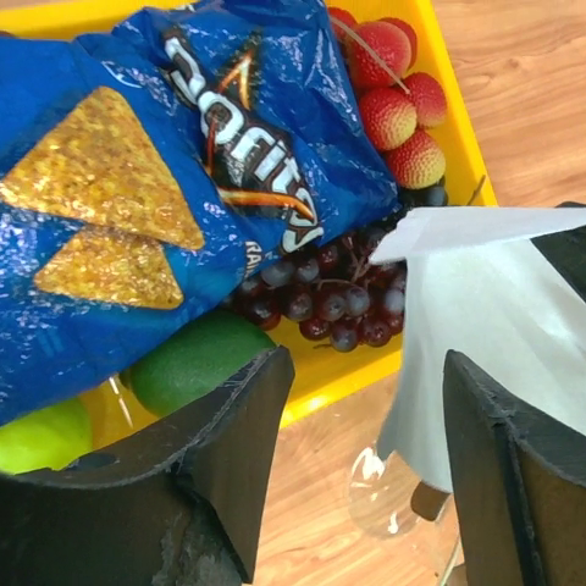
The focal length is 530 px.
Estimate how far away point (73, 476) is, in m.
0.062
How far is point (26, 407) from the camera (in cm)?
22.8
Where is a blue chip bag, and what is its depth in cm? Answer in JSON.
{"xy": [84, 176], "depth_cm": 20.8}
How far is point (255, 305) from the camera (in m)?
0.312
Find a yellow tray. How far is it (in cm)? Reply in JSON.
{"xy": [332, 375], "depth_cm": 32.3}
